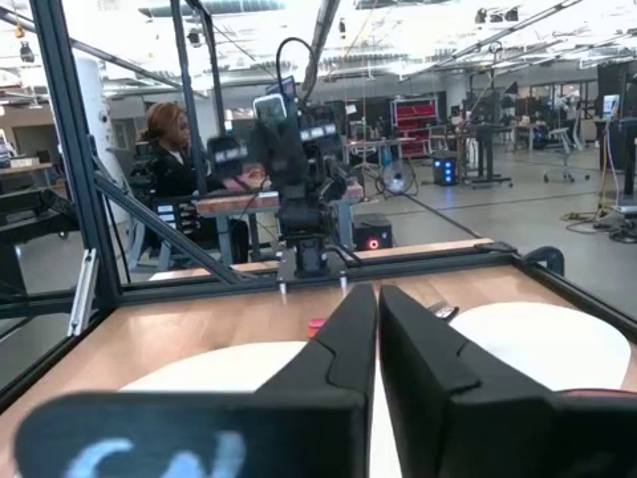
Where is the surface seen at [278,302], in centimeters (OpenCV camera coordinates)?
(-6.6, 10.5, 72.4)

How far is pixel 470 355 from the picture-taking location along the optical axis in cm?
6.7

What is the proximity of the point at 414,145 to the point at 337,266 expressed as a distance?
4.225m

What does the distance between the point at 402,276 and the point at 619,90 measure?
3724 millimetres

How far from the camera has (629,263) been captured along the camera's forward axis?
2772 mm

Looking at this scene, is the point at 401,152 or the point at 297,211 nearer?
the point at 297,211

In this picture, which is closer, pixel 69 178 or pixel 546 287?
pixel 546 287

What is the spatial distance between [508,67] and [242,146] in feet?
16.144

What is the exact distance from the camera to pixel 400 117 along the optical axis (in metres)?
4.638

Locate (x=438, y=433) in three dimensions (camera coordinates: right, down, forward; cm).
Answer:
(1.8, 2.9, 6.4)

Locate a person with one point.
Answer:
(169, 133)

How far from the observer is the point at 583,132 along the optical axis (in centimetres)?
464.0

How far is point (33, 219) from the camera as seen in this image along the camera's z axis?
77.3cm

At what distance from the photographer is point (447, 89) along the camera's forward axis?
461.8 cm

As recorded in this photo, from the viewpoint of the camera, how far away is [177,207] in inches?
83.37

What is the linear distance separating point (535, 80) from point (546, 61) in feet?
0.704

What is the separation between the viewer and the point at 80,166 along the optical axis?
72.9 cm

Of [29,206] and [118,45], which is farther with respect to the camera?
[118,45]
